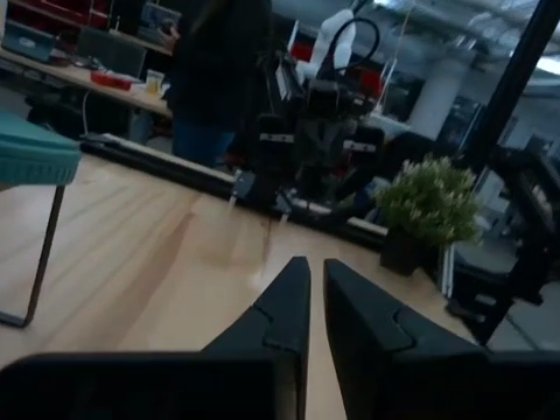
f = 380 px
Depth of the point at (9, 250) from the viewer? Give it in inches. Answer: ~14.5 in.
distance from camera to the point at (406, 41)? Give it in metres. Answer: ~4.515 m.
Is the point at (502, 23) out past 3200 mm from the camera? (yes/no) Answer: Yes.
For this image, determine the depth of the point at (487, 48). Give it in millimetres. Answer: ~4440 mm.
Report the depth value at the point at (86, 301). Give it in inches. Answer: ~13.4 in.
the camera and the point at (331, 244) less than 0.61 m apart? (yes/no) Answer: No.
